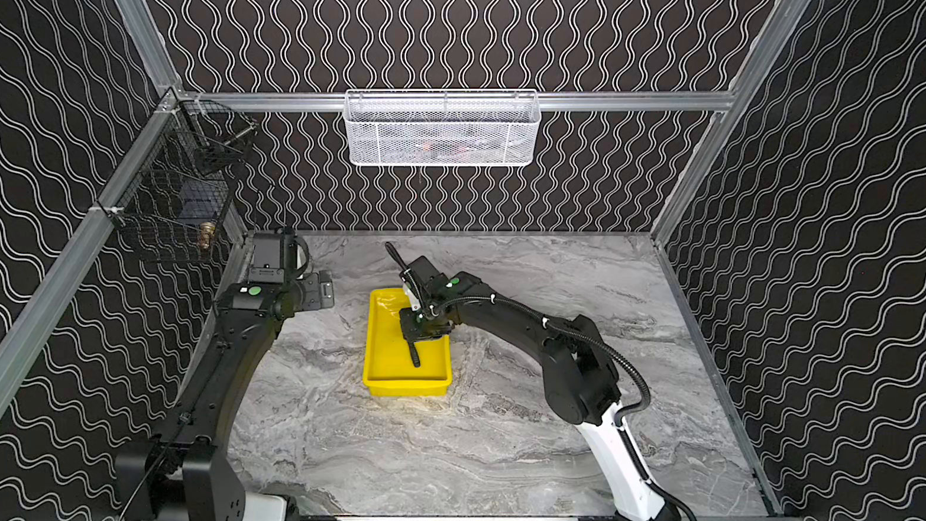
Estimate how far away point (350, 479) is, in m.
0.831
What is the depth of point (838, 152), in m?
0.712
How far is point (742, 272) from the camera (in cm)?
92.5
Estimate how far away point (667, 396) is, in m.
0.932
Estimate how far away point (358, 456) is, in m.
0.859
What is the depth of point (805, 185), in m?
0.777
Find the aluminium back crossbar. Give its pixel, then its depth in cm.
(223, 102), 93.8 cm
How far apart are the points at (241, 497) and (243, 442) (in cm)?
43.3
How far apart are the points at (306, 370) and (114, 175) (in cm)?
51.3
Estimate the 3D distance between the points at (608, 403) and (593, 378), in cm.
5.1
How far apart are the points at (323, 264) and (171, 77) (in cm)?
51.8
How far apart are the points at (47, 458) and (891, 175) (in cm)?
127.0
